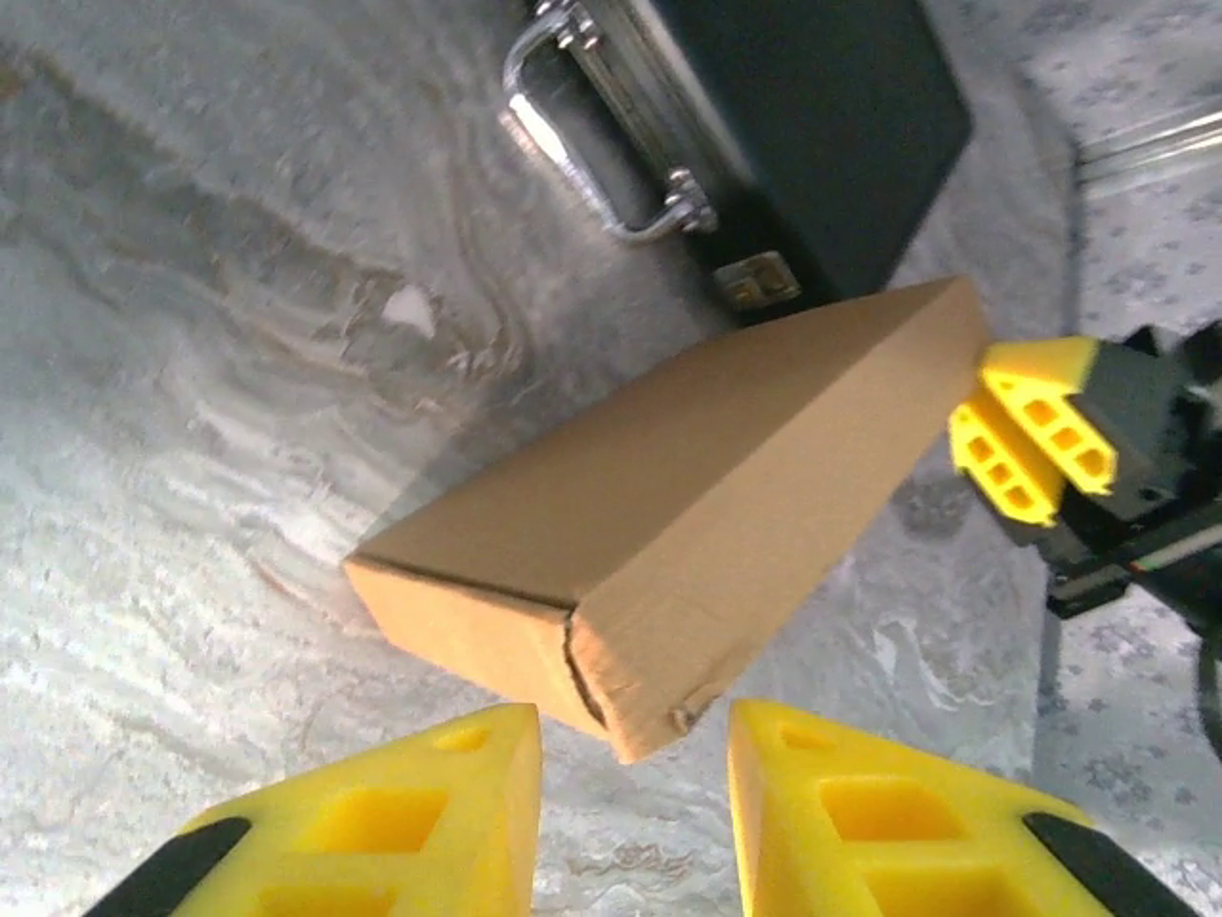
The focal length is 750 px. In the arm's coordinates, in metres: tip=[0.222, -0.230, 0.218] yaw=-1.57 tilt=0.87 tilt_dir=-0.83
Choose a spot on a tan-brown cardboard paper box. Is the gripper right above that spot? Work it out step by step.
Tan-brown cardboard paper box: at (604, 577)
Where the gripper would land: (230, 609)
Error right in the image ≈ 0.039 m
Error up in the image ≈ 0.016 m
Image right, in the arm's axes = (cos(yaw), sin(yaw)) = (cos(-1.57), sin(-1.57)) = (0.001, -1.000)
Image up, in the arm's axes = (-sin(yaw), cos(yaw)) = (1.000, 0.001)
Move = error right * image right + error up * image up = 0.039 * (0.001, -1.000) + 0.016 * (1.000, 0.001) = (0.016, -0.039) m
New position = tip + move = (0.222, -0.230) + (0.016, -0.039) = (0.238, -0.269) m
Distance to move = sqrt(0.016^2 + (-0.039)^2) = 0.042 m
Lined up (within 0.02 m)? 0.042 >= 0.02, so no
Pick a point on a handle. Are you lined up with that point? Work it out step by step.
Handle: at (680, 211)
Where the gripper would land: (230, 609)
Error right in the image ≈ 0.173 m
Error up in the image ≈ 0.173 m
Image right, in the arm's axes = (cos(yaw), sin(yaw)) = (cos(-1.57), sin(-1.57)) = (0.001, -1.000)
Image up, in the arm's axes = (-sin(yaw), cos(yaw)) = (1.000, 0.001)
Move = error right * image right + error up * image up = 0.173 * (0.001, -1.000) + 0.173 * (1.000, 0.001) = (0.173, -0.173) m
New position = tip + move = (0.222, -0.230) + (0.173, -0.173) = (0.395, -0.403) m
Distance to move = sqrt(0.173^2 + (-0.173)^2) = 0.245 m
Lined up (within 0.02 m)? 0.245 >= 0.02, so no
